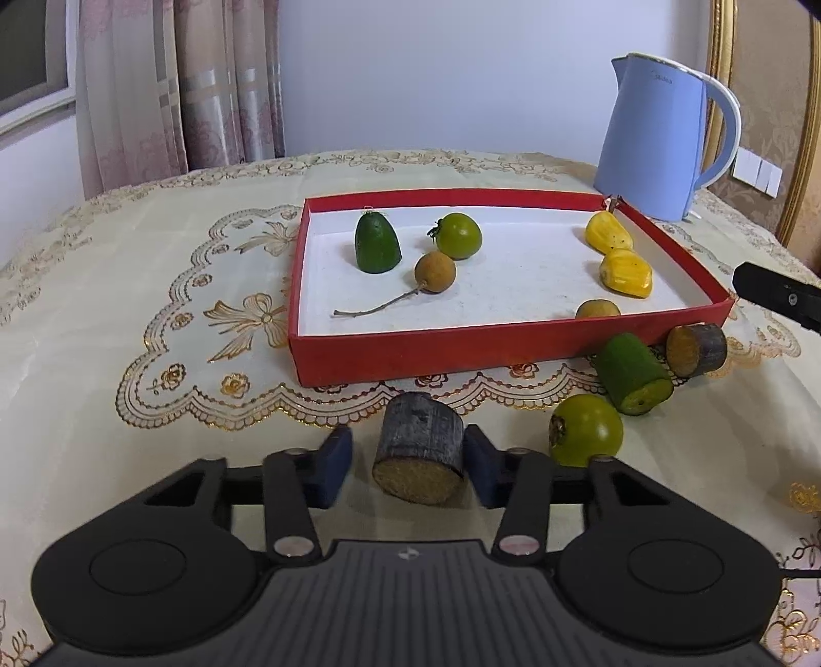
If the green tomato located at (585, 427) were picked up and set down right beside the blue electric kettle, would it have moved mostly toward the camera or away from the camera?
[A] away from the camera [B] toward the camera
A

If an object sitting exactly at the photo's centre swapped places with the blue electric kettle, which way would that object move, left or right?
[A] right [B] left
A

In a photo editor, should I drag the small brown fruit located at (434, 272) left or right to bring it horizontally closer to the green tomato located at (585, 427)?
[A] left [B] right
B

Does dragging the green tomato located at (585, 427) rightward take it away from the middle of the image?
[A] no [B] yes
B

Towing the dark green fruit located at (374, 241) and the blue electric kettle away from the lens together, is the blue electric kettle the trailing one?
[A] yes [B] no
B

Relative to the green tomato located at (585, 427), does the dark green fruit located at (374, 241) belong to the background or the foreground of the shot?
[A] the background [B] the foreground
A

